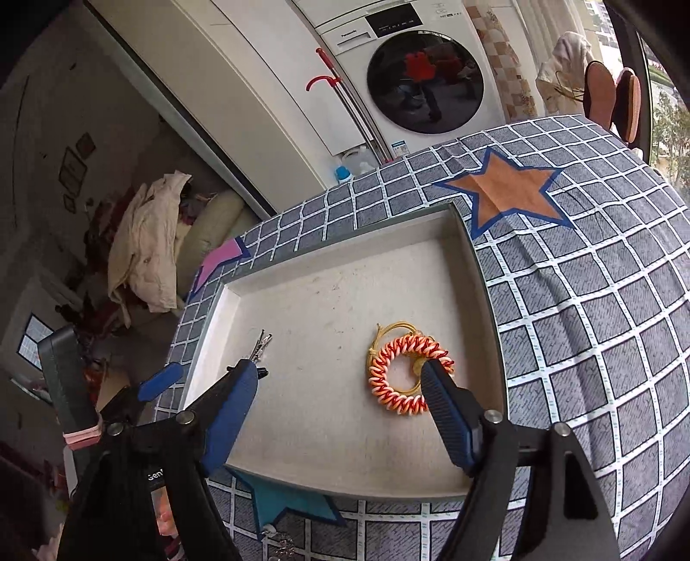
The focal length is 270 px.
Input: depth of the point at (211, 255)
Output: around 50.3 cm
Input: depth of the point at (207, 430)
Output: around 6.6 cm
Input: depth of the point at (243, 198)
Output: around 109.8 cm
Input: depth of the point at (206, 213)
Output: around 96.5 cm
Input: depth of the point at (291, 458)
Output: around 17.9 cm
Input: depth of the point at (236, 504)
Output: around 17.4 cm
